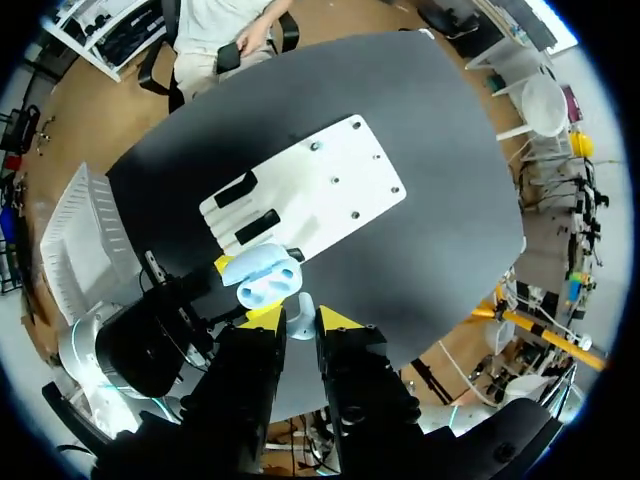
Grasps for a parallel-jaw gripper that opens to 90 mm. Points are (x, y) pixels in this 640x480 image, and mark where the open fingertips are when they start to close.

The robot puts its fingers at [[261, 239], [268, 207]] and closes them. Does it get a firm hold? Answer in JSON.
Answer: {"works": false, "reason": "slips"}

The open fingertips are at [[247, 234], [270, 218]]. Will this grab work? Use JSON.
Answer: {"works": false, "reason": "too_narrow"}

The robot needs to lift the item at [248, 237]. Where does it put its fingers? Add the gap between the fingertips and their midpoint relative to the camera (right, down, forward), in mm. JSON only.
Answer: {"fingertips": [[251, 214], [266, 238]], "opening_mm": 42, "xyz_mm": [-71, -10, 301]}

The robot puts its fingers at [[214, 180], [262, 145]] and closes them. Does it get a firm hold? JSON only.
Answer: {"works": false, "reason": "misses"}

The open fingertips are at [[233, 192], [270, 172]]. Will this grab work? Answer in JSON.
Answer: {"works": false, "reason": "finger_hits_object"}

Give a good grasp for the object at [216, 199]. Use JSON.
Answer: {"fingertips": [[232, 180], [246, 204]]}

